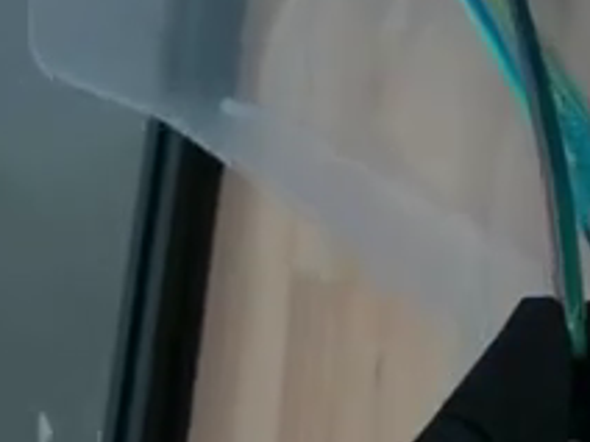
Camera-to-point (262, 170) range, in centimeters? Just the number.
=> 31.3
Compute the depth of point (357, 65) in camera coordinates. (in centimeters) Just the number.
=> 29.1
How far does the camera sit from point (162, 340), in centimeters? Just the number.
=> 31.3
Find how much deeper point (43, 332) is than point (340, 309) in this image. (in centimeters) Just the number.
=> 154.4
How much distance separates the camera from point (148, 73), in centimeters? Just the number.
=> 28.7
